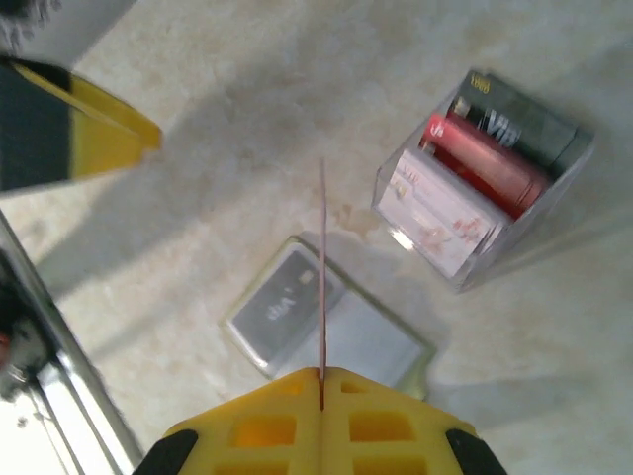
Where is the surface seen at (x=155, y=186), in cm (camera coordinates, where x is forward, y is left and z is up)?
(43.7, 18.1, 6.2)

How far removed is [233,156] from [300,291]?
17.5cm

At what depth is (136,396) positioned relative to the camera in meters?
0.356

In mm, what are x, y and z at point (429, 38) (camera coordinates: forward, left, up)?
(386, -113, 204)

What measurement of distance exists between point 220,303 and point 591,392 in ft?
0.967

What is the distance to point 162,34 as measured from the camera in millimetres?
529

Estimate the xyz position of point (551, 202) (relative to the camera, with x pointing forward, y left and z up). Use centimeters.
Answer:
(27.4, -16.7, 2.8)

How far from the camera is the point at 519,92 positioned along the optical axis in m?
0.258

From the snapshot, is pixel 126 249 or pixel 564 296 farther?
pixel 126 249

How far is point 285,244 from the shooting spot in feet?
1.178

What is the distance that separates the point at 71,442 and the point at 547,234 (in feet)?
1.494

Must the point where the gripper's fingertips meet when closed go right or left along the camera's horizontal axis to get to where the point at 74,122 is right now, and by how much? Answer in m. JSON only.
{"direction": "left", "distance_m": 0.115}

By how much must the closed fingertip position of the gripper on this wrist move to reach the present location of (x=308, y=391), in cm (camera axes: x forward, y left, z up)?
(-1.6, 0.2, 0.5)

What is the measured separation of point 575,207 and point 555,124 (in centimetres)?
8.1

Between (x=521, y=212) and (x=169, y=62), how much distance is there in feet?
1.516

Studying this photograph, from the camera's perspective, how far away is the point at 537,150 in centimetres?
25.6

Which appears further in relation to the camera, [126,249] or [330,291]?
[126,249]

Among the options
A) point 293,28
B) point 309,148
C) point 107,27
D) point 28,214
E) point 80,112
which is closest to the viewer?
point 80,112

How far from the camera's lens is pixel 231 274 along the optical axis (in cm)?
36.8

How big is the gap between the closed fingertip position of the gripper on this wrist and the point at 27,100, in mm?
182

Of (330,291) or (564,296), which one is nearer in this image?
(564,296)

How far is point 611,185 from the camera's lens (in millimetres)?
289

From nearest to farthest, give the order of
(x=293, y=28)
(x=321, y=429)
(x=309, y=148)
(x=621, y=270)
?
(x=321, y=429) < (x=621, y=270) < (x=309, y=148) < (x=293, y=28)

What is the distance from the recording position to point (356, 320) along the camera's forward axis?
1.040ft

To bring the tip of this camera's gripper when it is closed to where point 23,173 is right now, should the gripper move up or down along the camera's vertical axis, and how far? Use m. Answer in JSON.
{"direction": "up", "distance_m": 0.067}

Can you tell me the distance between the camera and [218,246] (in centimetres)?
38.4

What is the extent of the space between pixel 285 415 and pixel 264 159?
1.160ft
